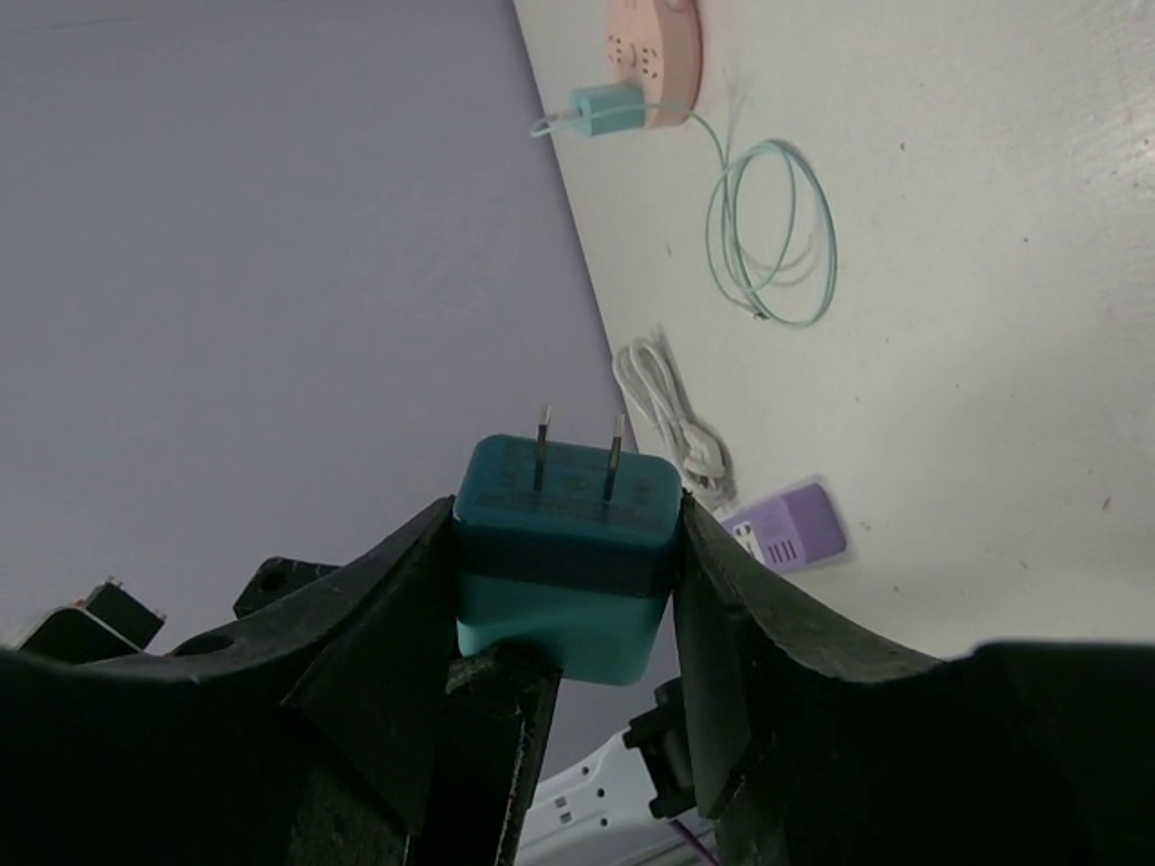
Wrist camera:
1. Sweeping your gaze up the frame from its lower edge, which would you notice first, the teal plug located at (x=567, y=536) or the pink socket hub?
the teal plug
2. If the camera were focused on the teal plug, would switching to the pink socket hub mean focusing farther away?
yes
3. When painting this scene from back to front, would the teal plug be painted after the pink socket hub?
yes
